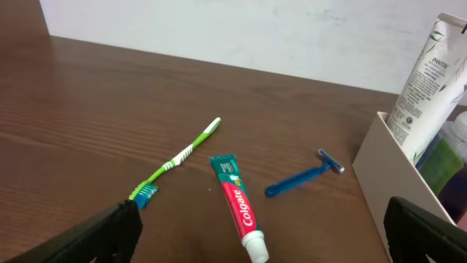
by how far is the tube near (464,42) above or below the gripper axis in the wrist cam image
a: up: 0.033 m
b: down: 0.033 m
a
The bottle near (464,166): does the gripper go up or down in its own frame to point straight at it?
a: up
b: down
b
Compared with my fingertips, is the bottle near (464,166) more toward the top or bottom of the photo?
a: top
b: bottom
a
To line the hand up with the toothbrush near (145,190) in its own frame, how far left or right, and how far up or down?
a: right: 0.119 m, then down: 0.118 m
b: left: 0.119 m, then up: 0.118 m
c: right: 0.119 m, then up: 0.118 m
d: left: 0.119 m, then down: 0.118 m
d
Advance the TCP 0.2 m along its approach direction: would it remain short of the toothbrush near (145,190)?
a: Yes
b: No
b
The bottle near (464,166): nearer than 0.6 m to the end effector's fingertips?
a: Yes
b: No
a
